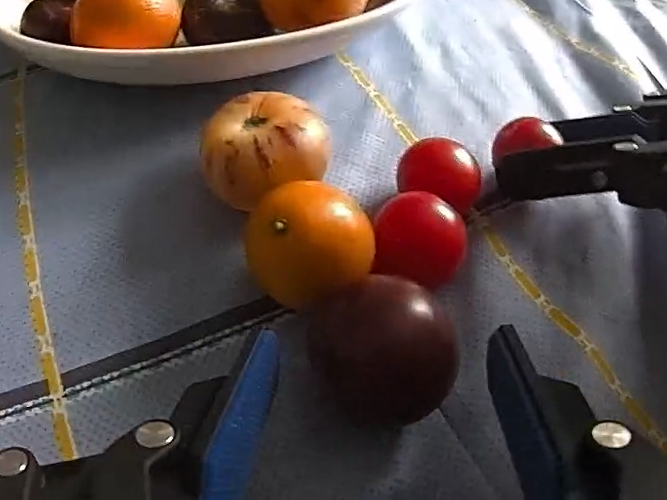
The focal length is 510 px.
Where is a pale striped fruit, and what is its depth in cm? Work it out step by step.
Pixel: (263, 149)
Edges: (201, 171), (322, 119)
Apparent size = √((322 - 201)² + (171 - 119)²) = 132 px
True size ≈ 4.3 cm
Depth = focal length × true size / apparent size = 510 × 4.3 / 132 = 16.6 cm
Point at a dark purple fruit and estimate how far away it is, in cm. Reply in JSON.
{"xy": [385, 351], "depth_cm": 11.5}
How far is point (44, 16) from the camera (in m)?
0.173
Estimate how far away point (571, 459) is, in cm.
6.9
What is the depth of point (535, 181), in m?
0.170
